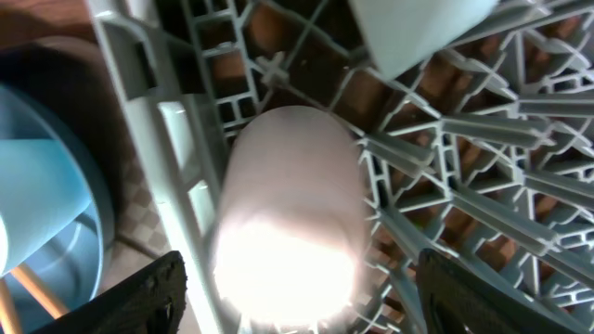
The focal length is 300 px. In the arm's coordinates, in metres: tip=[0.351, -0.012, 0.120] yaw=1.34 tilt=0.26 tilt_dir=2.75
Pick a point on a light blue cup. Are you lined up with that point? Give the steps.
Light blue cup: pixel (44, 194)
Spot straight below the gripper: (293, 276)
Offset right in the picture ≈ -0.130 m
Offset up in the picture ≈ 0.008 m
Picture right, in the arm's axes = (cos(yaw), sin(yaw)) = (cos(1.34), sin(1.34)) = (0.229, 0.973)
Picture up, in the arm's axes = (-sin(yaw), cos(yaw)) = (-0.973, 0.229)
Move = offset right × picture right + offset up × picture up = -0.130 × (0.229, 0.973) + 0.008 × (-0.973, 0.229) = (-0.038, -0.125) m
Target = tip + move = (0.351, -0.012) + (-0.038, -0.125) = (0.313, -0.137) m
Distance to move = √((-0.038)² + (-0.125)²) = 0.131 m
Lined up (within 0.02 m)? 0.131 ≥ 0.02, so no
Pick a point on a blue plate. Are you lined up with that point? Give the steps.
Blue plate: pixel (69, 263)
Spot straight below the gripper: (293, 276)
Offset right in the picture ≈ -0.166 m
Offset up in the picture ≈ -0.060 m (measured parallel to the ground, though from here the point appears above the landing spot)
Picture right, in the arm's axes = (cos(yaw), sin(yaw)) = (cos(1.34), sin(1.34)) = (0.229, 0.973)
Picture up, in the arm's axes = (-sin(yaw), cos(yaw)) = (-0.973, 0.229)
Move = offset right × picture right + offset up × picture up = -0.166 × (0.229, 0.973) + (-0.060) × (-0.973, 0.229) = (0.020, -0.175) m
Target = tip + move = (0.351, -0.012) + (0.020, -0.175) = (0.371, -0.187) m
Distance to move = √(0.020² + (-0.175)²) = 0.176 m
Lined up (within 0.02 m)? 0.176 ≥ 0.02, so no
